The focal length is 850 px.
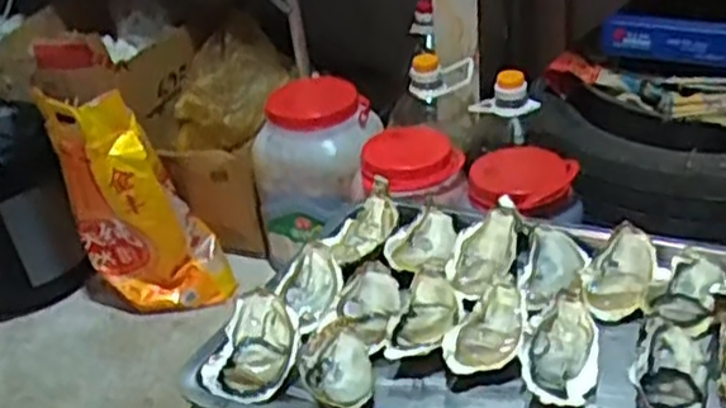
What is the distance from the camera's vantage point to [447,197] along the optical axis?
123.3 cm

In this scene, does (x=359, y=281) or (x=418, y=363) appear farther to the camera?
(x=359, y=281)

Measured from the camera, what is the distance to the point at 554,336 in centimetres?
56.6

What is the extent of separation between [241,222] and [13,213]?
371 millimetres

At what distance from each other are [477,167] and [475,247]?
0.519 metres

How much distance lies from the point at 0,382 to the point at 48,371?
0.073 m

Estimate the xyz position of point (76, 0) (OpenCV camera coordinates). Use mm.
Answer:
(-701, -497, 2171)

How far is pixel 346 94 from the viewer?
1.400 m

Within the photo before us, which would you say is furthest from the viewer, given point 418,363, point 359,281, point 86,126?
point 86,126

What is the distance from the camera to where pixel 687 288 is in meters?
0.604

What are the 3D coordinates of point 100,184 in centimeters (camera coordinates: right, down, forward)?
(-39.2, -2.8, 130.6)

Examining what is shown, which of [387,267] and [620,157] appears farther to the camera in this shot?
[620,157]

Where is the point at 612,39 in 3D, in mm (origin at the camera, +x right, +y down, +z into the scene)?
(419, -275, 1430)

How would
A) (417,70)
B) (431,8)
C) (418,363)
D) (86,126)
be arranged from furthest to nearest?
(431,8) > (417,70) > (86,126) > (418,363)

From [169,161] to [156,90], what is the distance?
0.861 ft

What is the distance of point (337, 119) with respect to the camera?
138.3 cm

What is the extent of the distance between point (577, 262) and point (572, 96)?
0.895m

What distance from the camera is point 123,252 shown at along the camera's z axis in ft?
4.598

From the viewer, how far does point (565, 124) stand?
4.878ft

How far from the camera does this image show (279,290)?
0.649 m

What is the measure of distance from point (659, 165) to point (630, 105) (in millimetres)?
150

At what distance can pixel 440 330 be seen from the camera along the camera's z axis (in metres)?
0.597

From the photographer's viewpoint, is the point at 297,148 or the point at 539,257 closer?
the point at 539,257
